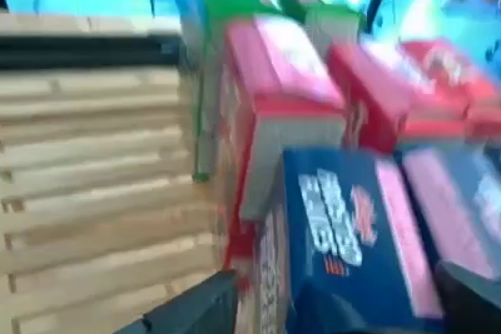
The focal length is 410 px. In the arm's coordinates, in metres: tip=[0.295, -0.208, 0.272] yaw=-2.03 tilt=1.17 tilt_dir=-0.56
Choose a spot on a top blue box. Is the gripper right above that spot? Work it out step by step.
Top blue box: pixel (348, 254)
Going straight down, the gripper lands at: (338, 277)
Gap right in the image ≈ 0.001 m
Gap up in the image ≈ 0.002 m
Image right, in the arm's axes = (cos(yaw), sin(yaw)) = (cos(-2.03), sin(-2.03)) = (-0.443, -0.896)
Image up, in the arm's axes = (-sin(yaw), cos(yaw)) = (0.896, -0.443)
Move = gap right × image right + gap up × image up = 0.001 × (-0.443, -0.896) + 0.002 × (0.896, -0.443) = (0.001, -0.002) m
Target = tip + move = (0.295, -0.208) + (0.001, -0.002) = (0.296, -0.210) m
Distance to move = √(0.001² + (-0.002)²) = 0.002 m
Lined up (within 0.02 m)? 0.002 < 0.02, so yes
